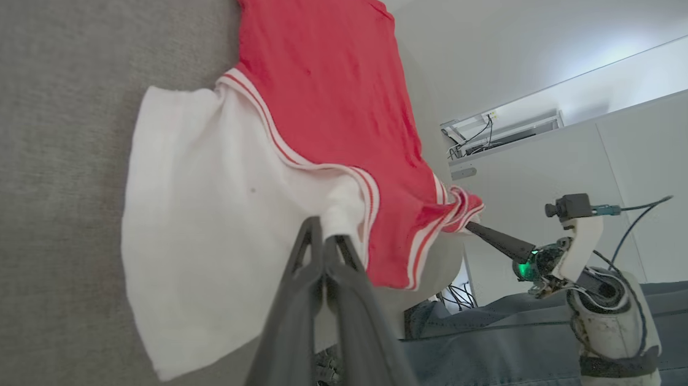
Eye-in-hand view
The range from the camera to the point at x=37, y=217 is four inches.
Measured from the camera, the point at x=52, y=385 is four inches away.
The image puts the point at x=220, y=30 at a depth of eight inches.
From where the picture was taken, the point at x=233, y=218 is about six inches away.
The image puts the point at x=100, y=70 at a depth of five inches.
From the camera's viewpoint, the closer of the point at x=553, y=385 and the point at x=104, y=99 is the point at x=104, y=99.
